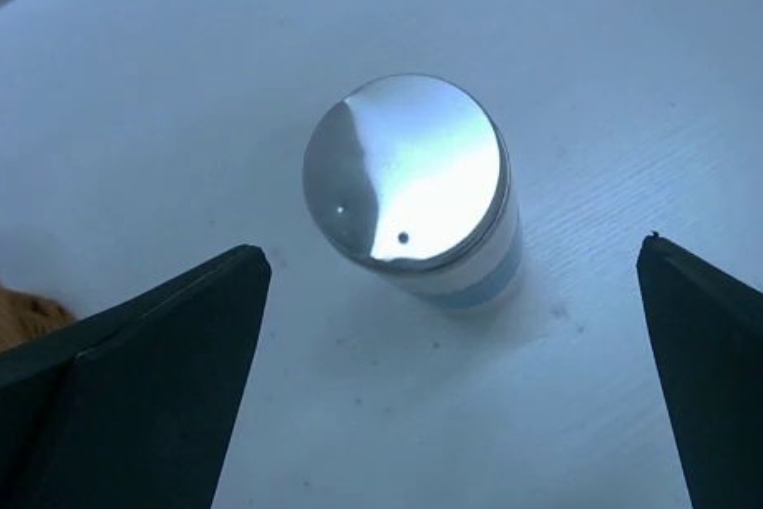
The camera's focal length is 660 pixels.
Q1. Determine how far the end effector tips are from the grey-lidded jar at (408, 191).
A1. 38 mm

